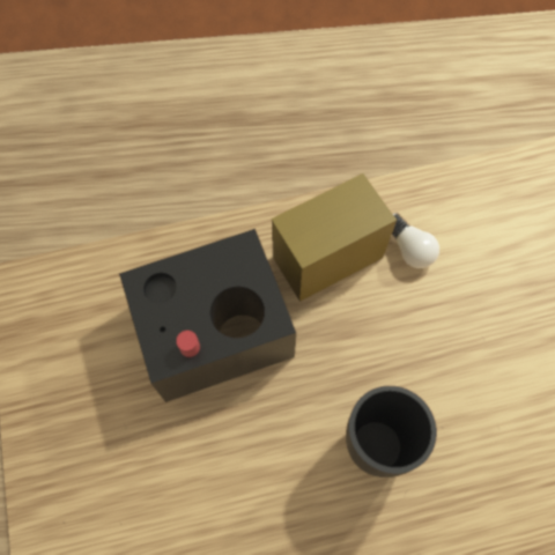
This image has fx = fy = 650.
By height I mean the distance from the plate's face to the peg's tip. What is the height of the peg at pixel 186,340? Around 1.6 cm.
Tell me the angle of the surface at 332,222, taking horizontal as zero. Around 0 deg.
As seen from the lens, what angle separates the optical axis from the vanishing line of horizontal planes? Around 67 deg.
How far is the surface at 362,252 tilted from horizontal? Around 90 deg.
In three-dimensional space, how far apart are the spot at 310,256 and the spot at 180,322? Around 10.4 cm.
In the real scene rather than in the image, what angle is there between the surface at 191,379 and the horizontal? Around 90 deg.
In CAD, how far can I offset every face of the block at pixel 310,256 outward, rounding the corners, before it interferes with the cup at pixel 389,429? Around 9.9 cm.
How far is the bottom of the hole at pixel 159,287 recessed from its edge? Around 0.8 cm.
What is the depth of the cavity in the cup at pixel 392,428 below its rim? Around 7.4 cm.
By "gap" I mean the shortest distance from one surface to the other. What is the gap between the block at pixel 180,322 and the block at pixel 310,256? Around 1.3 cm.
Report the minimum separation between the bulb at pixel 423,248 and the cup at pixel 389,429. Around 12.0 cm.
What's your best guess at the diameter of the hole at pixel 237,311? Around 3.9 cm.
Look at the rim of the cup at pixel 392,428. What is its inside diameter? Around 4.8 cm.
